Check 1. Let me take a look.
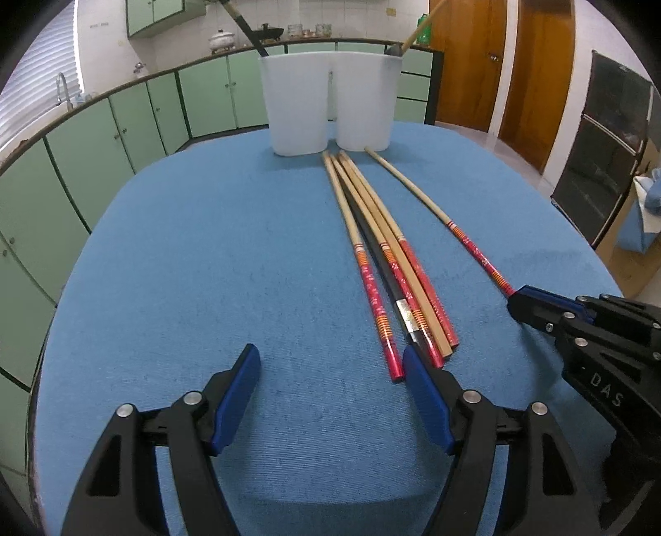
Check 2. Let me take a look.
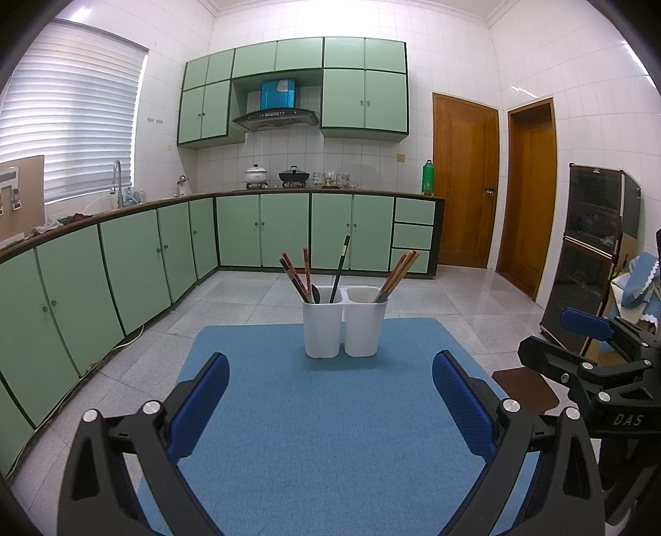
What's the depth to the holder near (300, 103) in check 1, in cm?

20.8 cm

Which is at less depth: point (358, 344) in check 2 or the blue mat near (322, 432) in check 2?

the blue mat near (322, 432) in check 2

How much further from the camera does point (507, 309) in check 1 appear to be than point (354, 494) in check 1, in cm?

5.5 cm

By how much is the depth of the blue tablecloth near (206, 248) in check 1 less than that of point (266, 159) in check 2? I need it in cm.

226.6 cm

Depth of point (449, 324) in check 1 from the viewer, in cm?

12.4 cm

